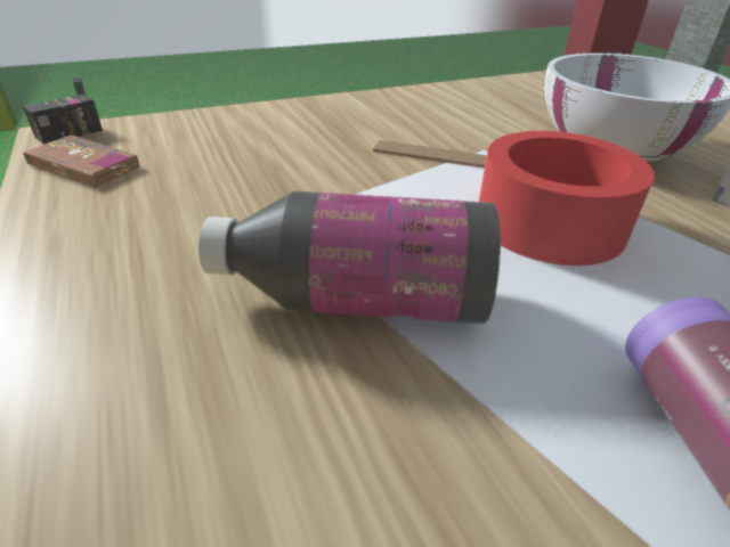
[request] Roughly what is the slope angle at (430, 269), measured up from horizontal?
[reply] about 64 degrees
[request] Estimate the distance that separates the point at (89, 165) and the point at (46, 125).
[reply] about 9.5 cm
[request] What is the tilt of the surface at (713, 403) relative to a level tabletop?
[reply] about 57 degrees
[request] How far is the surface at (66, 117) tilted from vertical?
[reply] about 0 degrees
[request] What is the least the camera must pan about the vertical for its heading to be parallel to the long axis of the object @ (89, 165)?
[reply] about 62 degrees
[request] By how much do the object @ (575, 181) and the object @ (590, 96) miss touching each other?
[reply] about 4.7 cm
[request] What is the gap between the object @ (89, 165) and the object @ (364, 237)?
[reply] about 16.5 cm
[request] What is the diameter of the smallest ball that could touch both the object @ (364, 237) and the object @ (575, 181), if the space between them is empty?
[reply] about 4.0 cm
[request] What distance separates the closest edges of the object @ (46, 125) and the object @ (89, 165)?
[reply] about 2.1 cm
